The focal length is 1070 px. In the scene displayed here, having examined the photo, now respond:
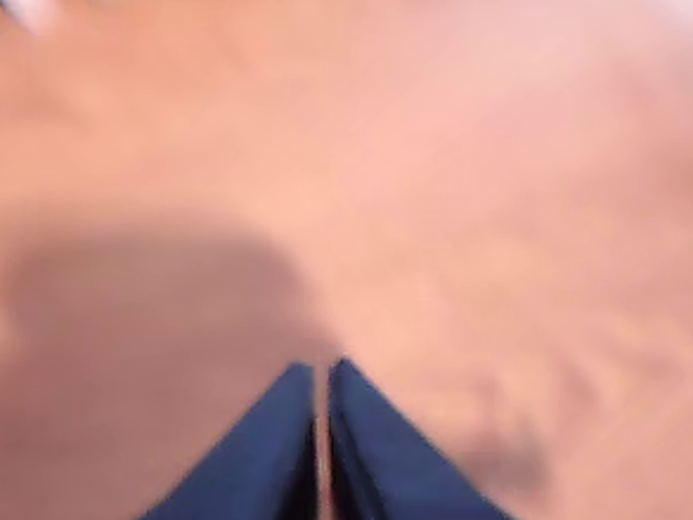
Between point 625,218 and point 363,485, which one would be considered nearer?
point 363,485

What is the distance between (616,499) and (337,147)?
0.150 meters

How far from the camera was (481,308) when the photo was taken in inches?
14.48

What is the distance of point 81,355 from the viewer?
0.354m

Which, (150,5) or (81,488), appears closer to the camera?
(81,488)

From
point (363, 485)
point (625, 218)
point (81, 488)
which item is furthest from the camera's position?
point (625, 218)

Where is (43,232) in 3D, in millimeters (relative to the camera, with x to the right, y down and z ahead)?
(-105, -9, 369)

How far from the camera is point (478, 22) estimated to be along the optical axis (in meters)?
0.411

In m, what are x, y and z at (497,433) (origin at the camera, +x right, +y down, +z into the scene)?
(0.048, 0.055, 0.352)

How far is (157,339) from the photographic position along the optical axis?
357 millimetres

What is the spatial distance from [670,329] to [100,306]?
19.2 centimetres

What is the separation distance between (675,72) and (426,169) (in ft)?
0.343

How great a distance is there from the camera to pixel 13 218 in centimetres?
37.0

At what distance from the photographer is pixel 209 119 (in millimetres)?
388

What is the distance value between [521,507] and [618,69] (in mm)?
168

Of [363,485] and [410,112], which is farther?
[410,112]

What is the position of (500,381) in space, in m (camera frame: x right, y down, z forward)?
(0.050, 0.040, 0.359)

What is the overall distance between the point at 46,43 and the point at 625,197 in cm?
22.1

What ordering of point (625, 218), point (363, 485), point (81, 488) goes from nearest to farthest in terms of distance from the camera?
point (363, 485)
point (81, 488)
point (625, 218)

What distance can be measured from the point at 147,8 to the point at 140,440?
0.167m

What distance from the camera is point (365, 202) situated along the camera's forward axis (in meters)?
0.380

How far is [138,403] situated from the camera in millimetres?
349

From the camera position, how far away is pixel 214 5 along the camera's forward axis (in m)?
0.406
